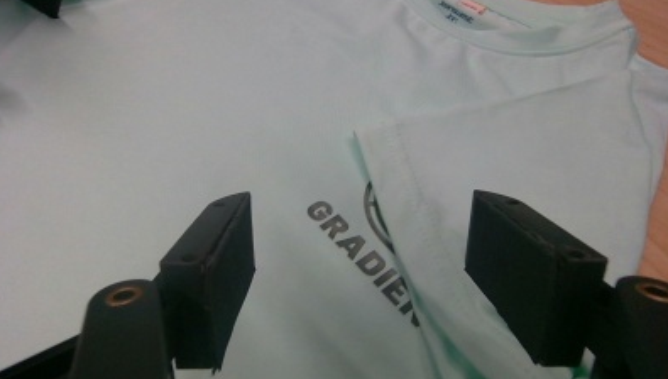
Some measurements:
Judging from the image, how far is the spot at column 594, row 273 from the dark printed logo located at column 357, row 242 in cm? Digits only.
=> 8
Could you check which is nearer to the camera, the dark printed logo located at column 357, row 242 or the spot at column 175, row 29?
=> dark printed logo located at column 357, row 242
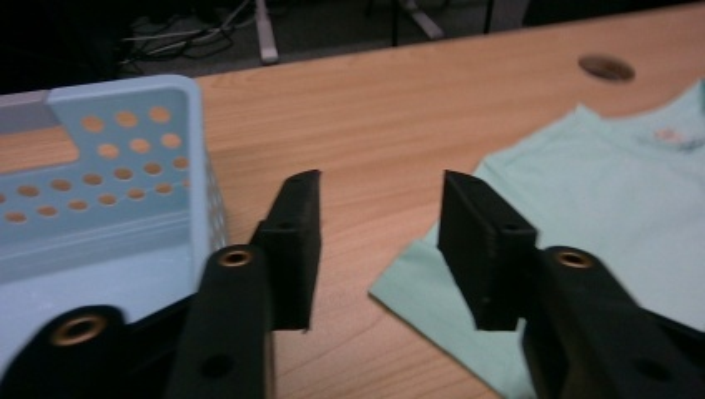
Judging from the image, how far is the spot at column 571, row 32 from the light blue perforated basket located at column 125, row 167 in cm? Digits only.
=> 44
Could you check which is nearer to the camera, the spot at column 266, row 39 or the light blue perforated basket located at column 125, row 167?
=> light blue perforated basket located at column 125, row 167
